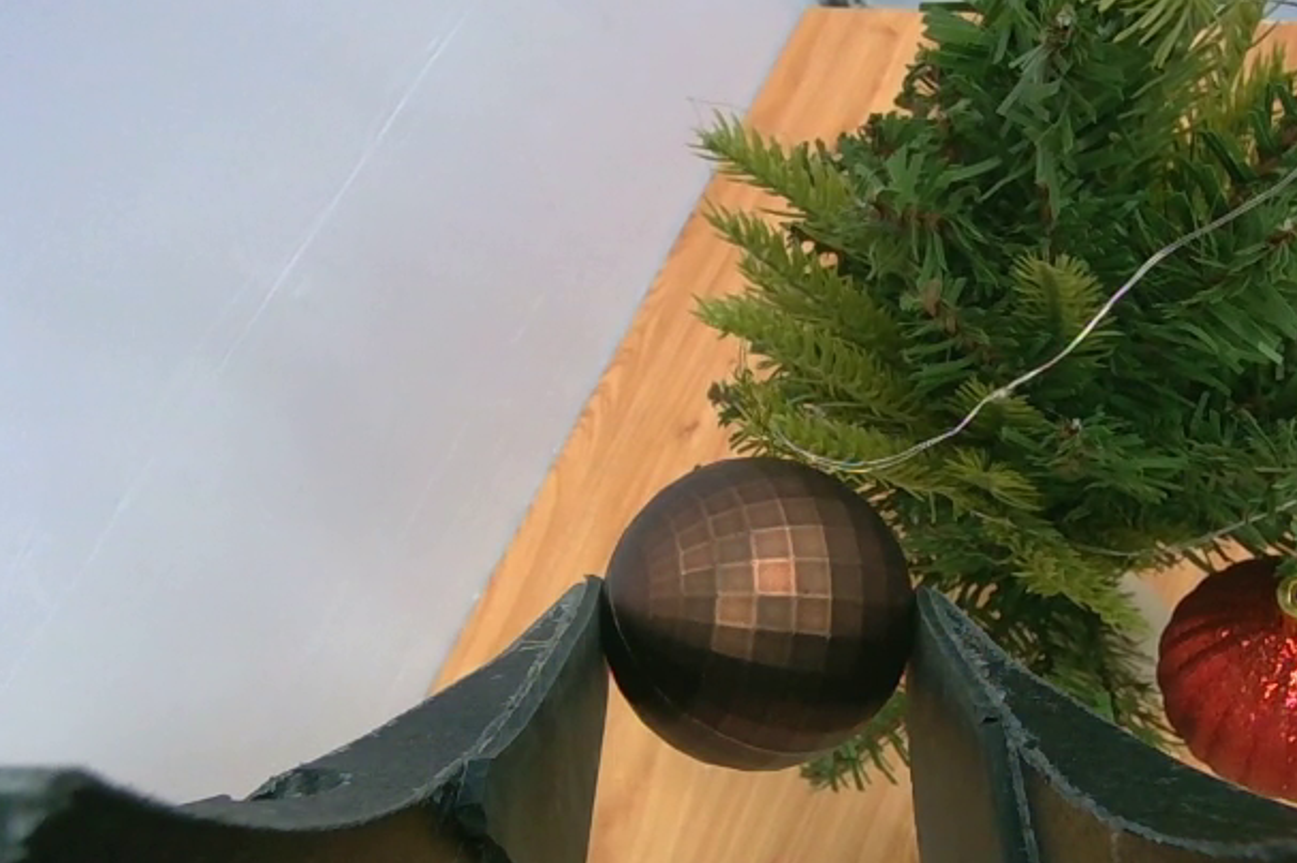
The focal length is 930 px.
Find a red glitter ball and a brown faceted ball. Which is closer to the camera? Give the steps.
Red glitter ball: at (1295, 699), depth: about 19.6 cm
Brown faceted ball: at (761, 599), depth: about 12.5 cm
Comparison: 12.5 < 19.6
Closer to the camera: brown faceted ball
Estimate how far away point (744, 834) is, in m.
0.497
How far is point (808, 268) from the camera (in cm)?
18.1
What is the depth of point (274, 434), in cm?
46.5
